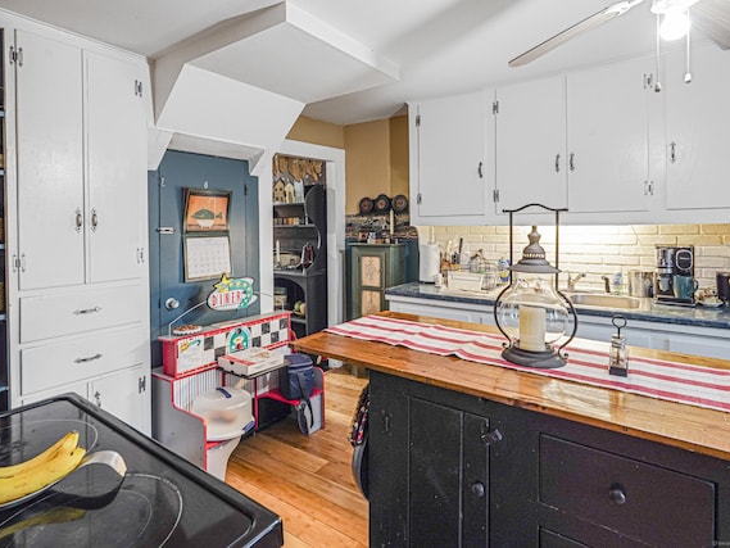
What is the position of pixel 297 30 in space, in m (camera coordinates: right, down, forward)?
(-0.32, -1.13, 2.11)

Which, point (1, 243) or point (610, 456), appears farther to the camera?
point (1, 243)

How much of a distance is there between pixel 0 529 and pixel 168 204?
2394 millimetres

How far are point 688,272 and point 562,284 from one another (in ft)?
2.61

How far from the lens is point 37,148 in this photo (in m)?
2.17

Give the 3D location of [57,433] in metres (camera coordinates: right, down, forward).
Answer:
(-0.78, 0.40, 1.15)

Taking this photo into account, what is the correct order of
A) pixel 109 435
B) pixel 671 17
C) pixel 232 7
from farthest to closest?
1. pixel 232 7
2. pixel 671 17
3. pixel 109 435

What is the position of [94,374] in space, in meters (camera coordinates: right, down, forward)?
(-1.45, 0.53, 2.42)

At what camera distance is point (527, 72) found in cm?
304

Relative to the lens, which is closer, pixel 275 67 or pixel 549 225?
pixel 275 67

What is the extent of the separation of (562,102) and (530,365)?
2315mm

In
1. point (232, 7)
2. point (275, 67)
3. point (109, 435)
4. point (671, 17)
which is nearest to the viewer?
point (109, 435)

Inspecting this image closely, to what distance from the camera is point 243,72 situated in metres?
2.58

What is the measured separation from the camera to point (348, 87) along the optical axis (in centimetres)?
290

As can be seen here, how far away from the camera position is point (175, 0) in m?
1.96

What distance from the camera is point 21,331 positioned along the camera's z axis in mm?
2134

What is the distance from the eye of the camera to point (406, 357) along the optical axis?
5.25 feet

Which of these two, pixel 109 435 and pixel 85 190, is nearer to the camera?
pixel 109 435

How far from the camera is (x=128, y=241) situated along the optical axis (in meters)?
2.57

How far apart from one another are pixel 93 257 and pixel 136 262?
0.82 ft

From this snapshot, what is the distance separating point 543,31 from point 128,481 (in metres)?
2.61

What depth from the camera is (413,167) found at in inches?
147

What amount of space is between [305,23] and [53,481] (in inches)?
80.2
